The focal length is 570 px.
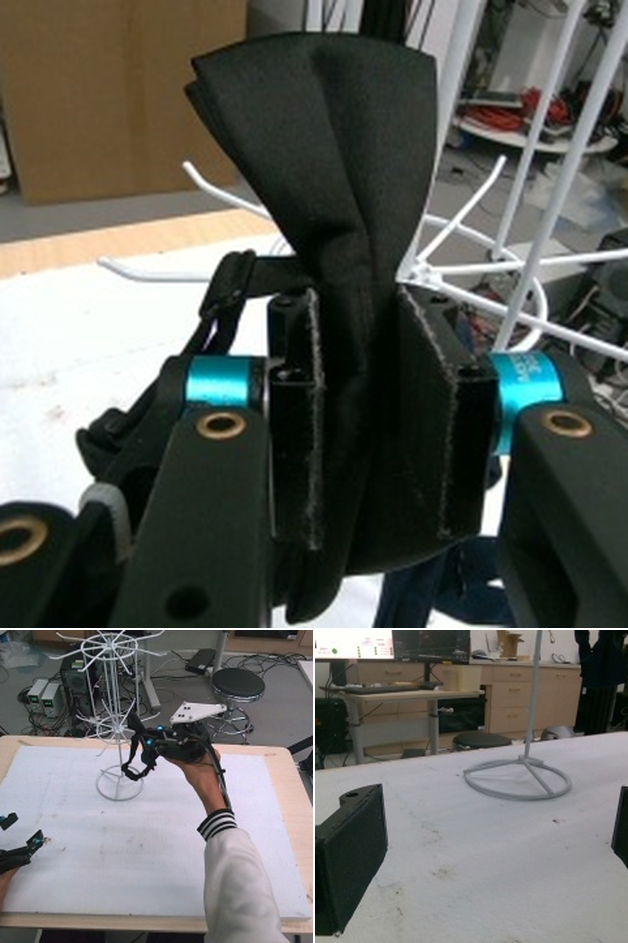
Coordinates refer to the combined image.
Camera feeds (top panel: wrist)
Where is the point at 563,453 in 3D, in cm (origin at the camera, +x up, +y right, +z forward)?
(-1.5, 2.7, 6.2)

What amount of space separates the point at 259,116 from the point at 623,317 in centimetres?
153.9

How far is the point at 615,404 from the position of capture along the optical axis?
143.5cm

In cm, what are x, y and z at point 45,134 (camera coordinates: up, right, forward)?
(55.8, -83.5, 173.8)

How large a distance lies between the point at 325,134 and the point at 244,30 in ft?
6.435

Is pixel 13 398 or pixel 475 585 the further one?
pixel 13 398

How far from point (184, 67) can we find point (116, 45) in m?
0.218

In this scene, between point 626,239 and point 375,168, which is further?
point 626,239

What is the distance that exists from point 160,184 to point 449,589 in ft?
6.545

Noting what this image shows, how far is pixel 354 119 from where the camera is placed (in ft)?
0.316

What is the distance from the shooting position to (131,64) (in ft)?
5.670

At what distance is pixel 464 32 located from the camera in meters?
0.163

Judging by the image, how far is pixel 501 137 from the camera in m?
2.604

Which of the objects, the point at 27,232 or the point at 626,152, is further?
the point at 626,152

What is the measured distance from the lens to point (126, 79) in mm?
1747

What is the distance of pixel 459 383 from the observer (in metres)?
0.076

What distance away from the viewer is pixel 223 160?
2070 millimetres
